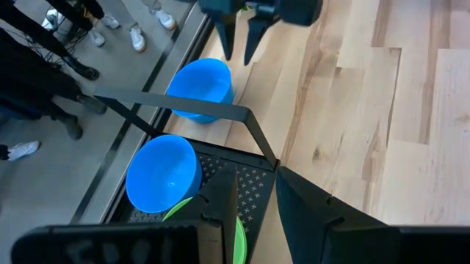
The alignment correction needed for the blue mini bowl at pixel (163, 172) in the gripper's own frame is 13.4 centimetres left and 14.0 centimetres down.
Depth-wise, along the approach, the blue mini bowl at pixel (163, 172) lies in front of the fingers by 25.4 centimetres.
